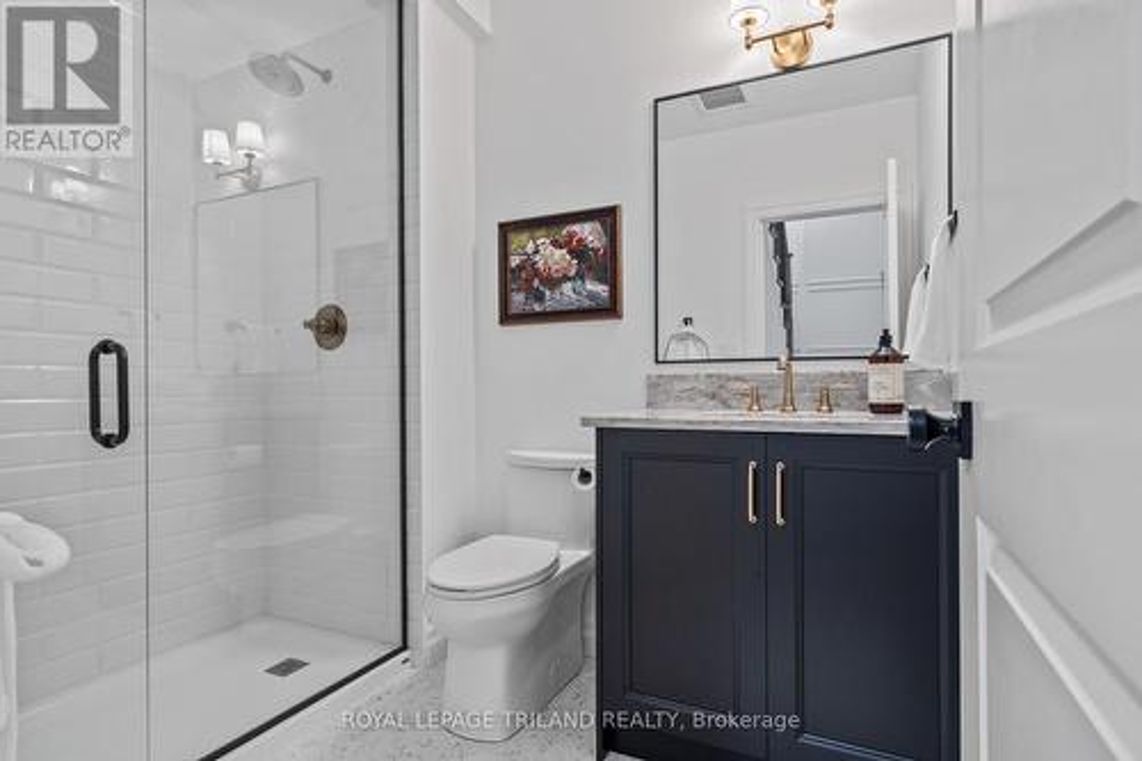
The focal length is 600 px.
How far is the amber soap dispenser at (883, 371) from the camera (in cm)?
165.6
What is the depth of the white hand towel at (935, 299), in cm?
155.9
